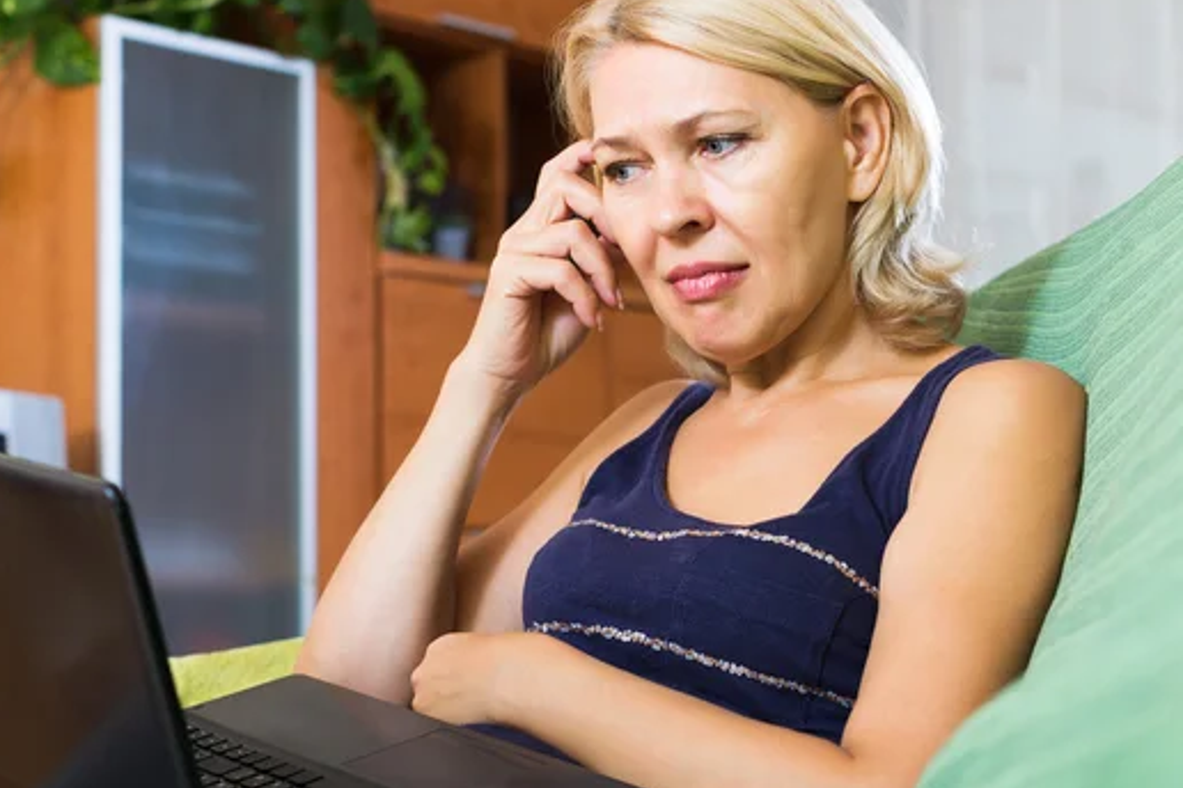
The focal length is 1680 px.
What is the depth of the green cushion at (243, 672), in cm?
147.0
